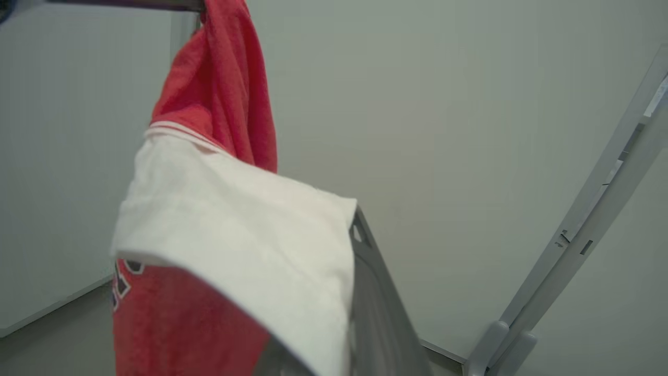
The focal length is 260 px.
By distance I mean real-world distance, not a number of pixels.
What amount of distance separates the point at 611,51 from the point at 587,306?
20.59 inches

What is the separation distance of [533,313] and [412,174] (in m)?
0.434

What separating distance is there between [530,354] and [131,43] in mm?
1155

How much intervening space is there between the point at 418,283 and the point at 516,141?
0.407 m

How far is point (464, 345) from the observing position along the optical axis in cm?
66.4

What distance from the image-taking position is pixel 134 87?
0.549 metres

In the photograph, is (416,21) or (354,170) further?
(354,170)

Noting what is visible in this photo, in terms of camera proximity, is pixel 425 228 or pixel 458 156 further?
pixel 425 228

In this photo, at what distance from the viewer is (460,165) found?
0.565m

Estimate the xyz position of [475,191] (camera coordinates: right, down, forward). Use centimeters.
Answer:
(31.5, 1.1, 56.8)

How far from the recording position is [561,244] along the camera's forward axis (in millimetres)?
537

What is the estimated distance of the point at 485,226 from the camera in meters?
0.579

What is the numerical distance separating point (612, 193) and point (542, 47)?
1.052 ft

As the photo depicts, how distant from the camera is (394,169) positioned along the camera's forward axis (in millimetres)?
616

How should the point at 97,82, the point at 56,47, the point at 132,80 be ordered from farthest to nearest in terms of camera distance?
the point at 132,80 → the point at 97,82 → the point at 56,47

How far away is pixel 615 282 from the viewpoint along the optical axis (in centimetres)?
51.2

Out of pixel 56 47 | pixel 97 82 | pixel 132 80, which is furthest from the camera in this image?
pixel 132 80

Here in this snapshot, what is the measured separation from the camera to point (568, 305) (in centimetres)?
55.6

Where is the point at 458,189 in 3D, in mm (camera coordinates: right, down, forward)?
(283, 7, 579)

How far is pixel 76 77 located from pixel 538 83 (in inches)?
33.94

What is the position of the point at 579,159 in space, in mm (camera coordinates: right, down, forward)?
(483, -53, 487)

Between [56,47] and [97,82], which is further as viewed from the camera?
[97,82]

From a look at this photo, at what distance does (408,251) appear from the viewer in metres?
0.655
